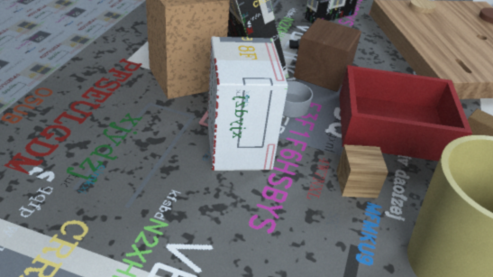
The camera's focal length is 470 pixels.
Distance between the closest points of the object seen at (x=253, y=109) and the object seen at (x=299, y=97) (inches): 0.8
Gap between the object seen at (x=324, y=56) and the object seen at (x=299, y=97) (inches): 1.3
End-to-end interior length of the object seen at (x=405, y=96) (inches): 3.8
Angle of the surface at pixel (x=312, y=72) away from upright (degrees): 0
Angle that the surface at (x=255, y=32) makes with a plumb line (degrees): 0
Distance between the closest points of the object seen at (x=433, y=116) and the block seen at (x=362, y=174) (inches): 1.2
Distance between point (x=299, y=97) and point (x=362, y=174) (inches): 5.4
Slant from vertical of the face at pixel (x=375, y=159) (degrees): 90
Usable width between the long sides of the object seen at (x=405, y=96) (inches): 2.9
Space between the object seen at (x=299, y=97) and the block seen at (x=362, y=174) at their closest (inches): 3.0
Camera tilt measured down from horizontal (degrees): 40
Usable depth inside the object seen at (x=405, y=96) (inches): 1.2
